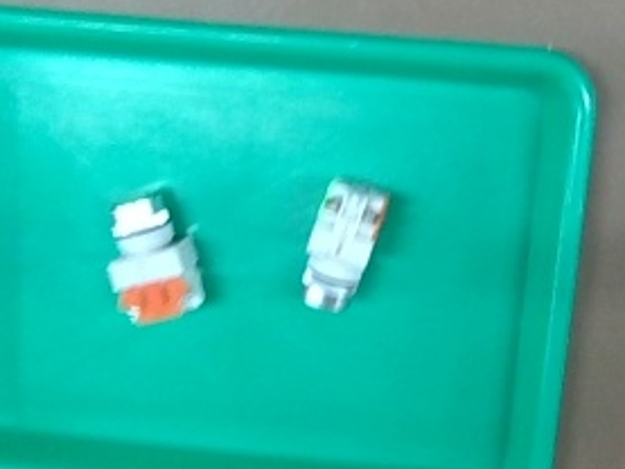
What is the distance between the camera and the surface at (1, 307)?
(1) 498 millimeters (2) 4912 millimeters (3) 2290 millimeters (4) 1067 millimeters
1
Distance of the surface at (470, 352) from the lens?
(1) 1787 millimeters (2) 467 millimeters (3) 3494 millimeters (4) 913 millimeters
2
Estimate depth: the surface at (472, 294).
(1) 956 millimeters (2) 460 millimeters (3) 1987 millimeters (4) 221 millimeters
2
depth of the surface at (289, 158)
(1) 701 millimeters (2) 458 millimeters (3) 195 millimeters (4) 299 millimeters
2
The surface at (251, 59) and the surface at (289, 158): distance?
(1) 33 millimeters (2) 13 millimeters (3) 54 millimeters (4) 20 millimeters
3
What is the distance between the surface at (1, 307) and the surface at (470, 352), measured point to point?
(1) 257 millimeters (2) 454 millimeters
1
